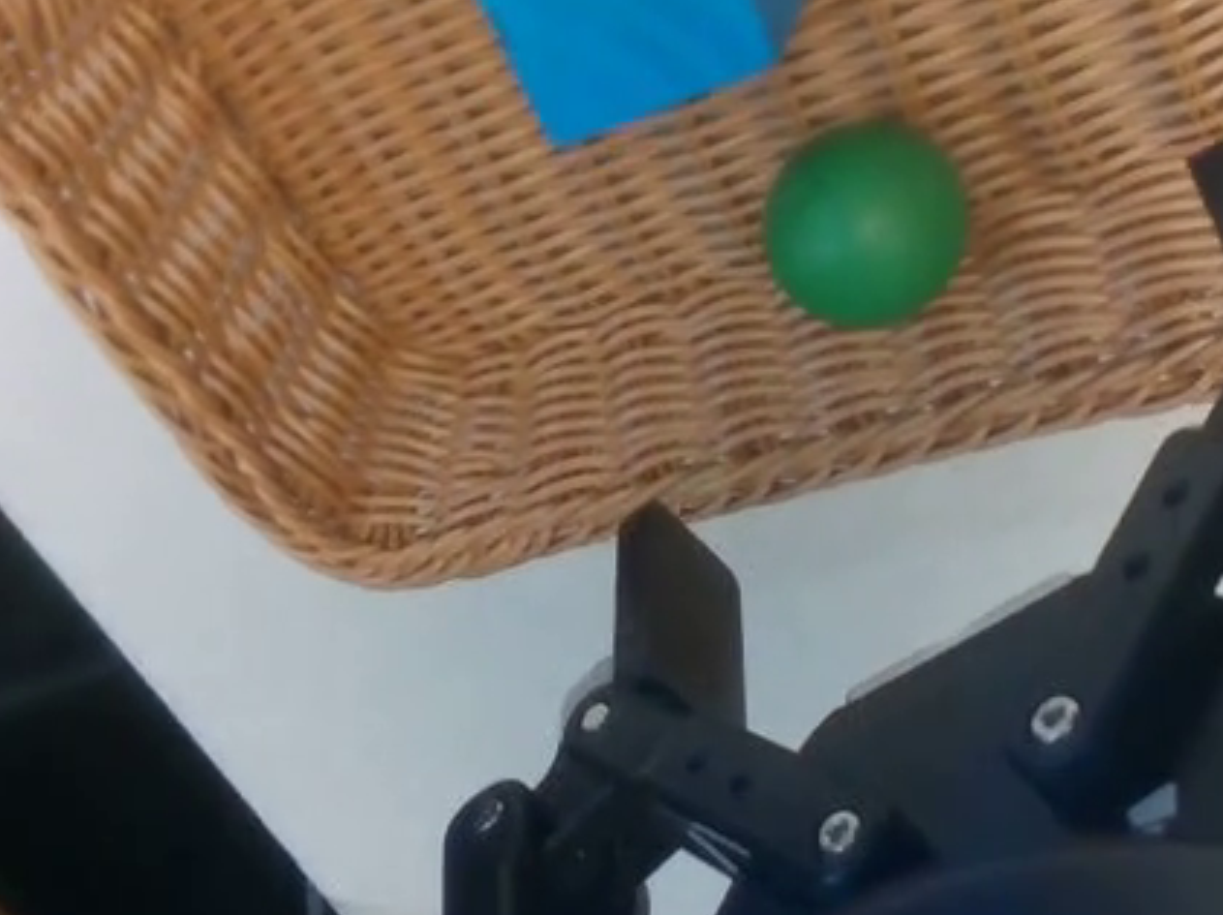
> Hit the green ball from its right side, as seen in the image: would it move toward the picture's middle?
Yes.
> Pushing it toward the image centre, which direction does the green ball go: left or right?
Left.
